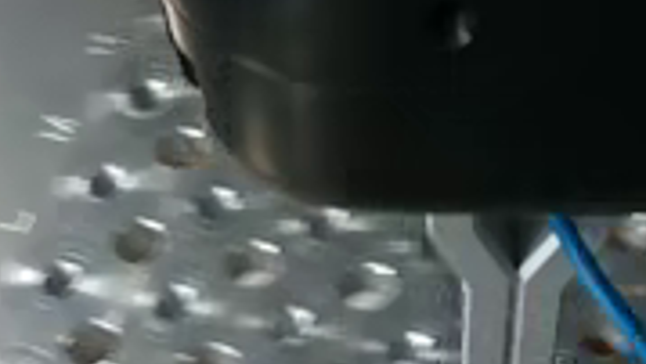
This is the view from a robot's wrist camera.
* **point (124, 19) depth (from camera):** 22.0 centimeters
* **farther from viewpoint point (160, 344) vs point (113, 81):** point (113, 81)
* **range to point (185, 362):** 17.7 centimeters
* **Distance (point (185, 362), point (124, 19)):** 7.5 centimeters
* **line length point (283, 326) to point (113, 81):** 6.2 centimeters
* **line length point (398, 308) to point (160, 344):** 3.9 centimeters
